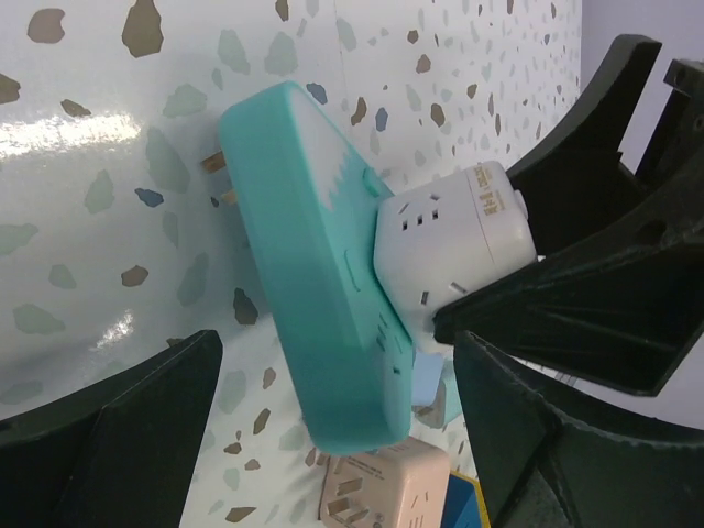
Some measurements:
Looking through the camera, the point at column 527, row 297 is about 15 cm away.
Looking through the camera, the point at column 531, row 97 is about 47 cm away.
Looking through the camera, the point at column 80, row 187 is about 15 cm away.
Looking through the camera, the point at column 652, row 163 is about 18 cm away.
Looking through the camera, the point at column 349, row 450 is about 15 cm away.
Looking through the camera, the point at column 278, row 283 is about 15 cm away.
